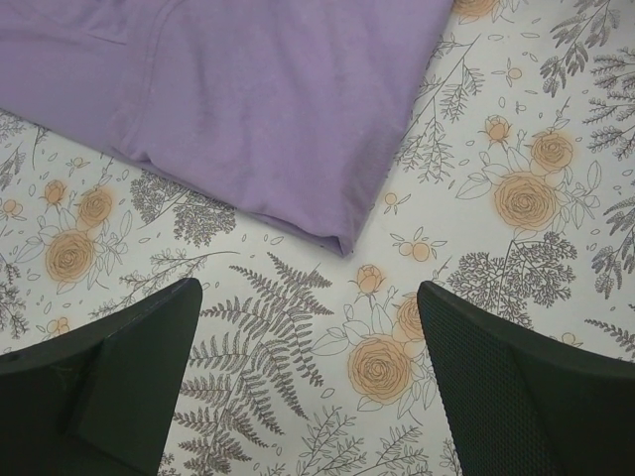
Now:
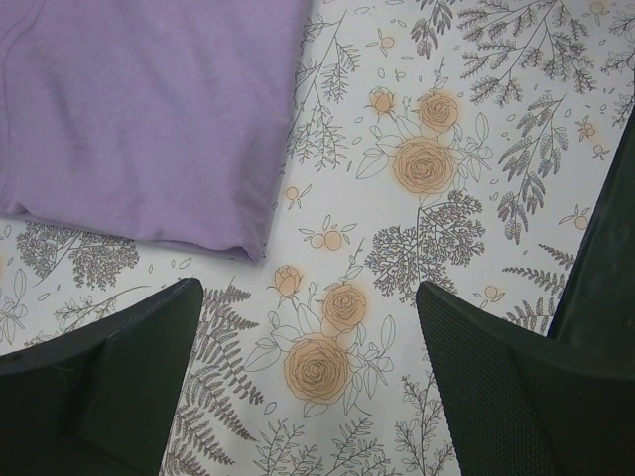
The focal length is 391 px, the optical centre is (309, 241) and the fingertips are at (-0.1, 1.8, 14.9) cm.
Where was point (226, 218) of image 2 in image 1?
[330, 208]
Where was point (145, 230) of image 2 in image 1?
[249, 201]
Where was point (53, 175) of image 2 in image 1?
[180, 133]
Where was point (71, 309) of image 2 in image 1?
[166, 257]
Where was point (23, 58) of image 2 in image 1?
[177, 24]
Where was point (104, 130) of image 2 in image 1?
[232, 102]
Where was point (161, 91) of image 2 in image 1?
[290, 77]
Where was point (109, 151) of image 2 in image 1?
[232, 122]
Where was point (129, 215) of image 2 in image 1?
[238, 185]
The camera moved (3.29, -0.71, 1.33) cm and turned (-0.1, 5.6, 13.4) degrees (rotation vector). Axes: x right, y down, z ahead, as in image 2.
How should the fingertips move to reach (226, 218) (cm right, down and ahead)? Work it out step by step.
Match in image 1: (330, 208)
Lens distortion: small
Without the rotation = (330, 208) rotated by (0.1, -5.6, -13.4) degrees = (284, 208)
Shift in x = 284 - 226 = 58 px
Pixels from centre = 284 - 309 = -25 px
Depth = (focal length * move right - pixels from centre * move ahead) / shift = (391 * 3.29 - (-25) * 1.33) / 58 = (1286.39 - (-33.25)) / 58 = 1319.64 / 58 = 22.8 cm
Right of the camera = (x - centre x) * depth / focal length = (226 - 309) * 22.8 / 391 = -4.8 cm
Down from the camera = (y - centre y) * depth / focal length = (218 - 241) * 22.8 / 391 = -1.3 cm
Offset = (right, down, depth) - fingertips = (-4.8, -1.3, 22.8) - (-0.1, 1.8, 14.9) = (-4.7, -3.1, 7.9) cm
Between the fingers? no
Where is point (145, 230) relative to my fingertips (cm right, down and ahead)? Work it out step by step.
Match in image 1: (249, 201)
Lens distortion: small
Without the rotation = (249, 201) rotated by (0.1, -5.6, -13.4) degrees = (202, 219)
Shift in x = 202 - 145 = 57 px
Pixels from centre = 202 - 309 = -107 px
Depth = (focal length * move right - pixels from centre * move ahead) / shift = (391 * 3.29 - (-107) * 1.33) / 57 = (1286.39 - (-142.31)) / 57 = 1428.7 / 57 = 25.1 cm
Right of the camera = (x - centre x) * depth / focal length = (145 - 309) * 25.1 / 391 = -10.5 cm
Down from the camera = (y - centre y) * depth / focal length = (230 - 241) * 25.1 / 391 = -0.7 cm
Offset = (right, down, depth) - fingertips = (-10.5, -0.7, 25.1) - (-0.1, 1.8, 14.9) = (-10.4, -2.5, 10.2) cm
Between the fingers? no
